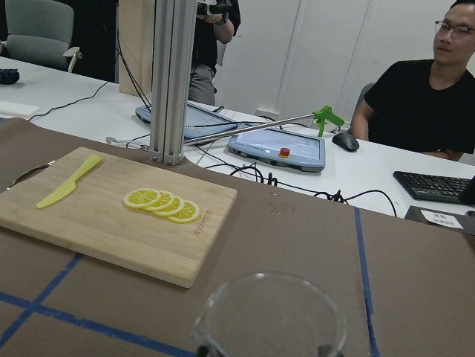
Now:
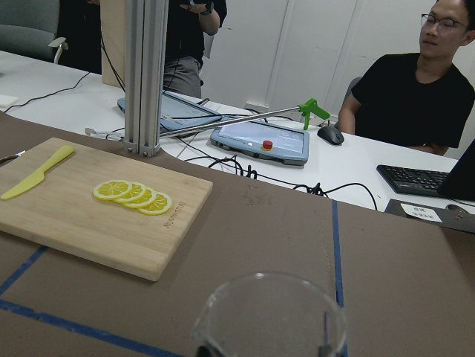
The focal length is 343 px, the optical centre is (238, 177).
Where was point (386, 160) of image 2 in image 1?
[402, 166]
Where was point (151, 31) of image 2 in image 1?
[178, 44]
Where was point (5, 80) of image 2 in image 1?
[26, 90]
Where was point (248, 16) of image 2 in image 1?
[259, 24]
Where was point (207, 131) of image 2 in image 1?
[224, 138]
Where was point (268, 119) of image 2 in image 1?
[283, 126]
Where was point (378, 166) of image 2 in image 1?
[395, 173]
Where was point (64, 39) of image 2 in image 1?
[78, 49]
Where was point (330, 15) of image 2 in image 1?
[341, 22]
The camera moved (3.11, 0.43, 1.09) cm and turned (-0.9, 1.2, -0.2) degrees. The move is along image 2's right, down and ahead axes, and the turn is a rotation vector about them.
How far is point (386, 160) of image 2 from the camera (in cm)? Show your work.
Same point in image 1: (402, 166)
Lens distortion: small
With the camera's turn undone = (402, 166) rotated by (0.9, -1.2, 0.2) degrees = (393, 161)
Shift in x = 393 − 386 = 7 px, too small to triangulate
Estimated depth ≈ 115.8 cm
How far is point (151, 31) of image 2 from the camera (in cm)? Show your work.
Same point in image 1: (178, 44)
Lens distortion: small
With the camera's turn undone = (178, 44) rotated by (0.9, -1.2, 0.2) degrees = (171, 37)
Shift in x = 171 − 151 = 20 px
Pixels from centre = 171 − 238 = -67 px
Depth = (focal length × move right − pixels from centre × move ahead) / shift = (343 × 3.11 − (-67) × 1.09) / 20 = (1066.73 − (-73.03)) / 20 = 1139.76 / 20 = 57.0 cm
